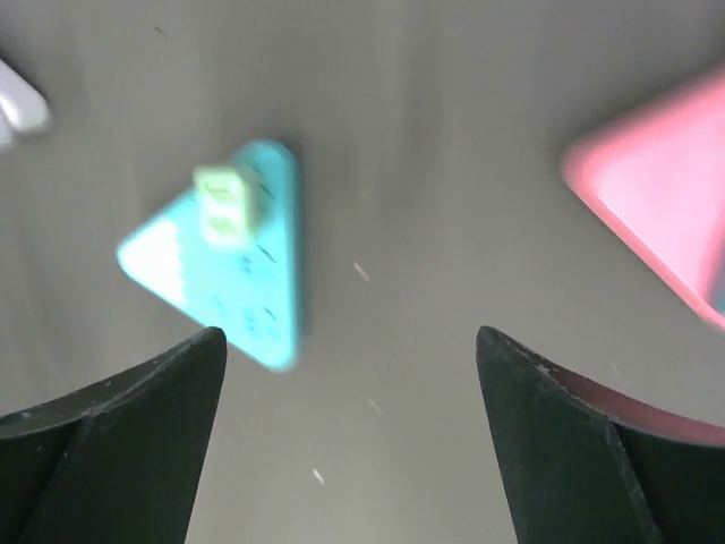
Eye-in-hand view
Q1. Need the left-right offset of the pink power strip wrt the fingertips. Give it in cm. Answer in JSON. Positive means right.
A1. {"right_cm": 14.4}

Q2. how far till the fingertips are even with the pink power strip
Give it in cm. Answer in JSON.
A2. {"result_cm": 9.6}

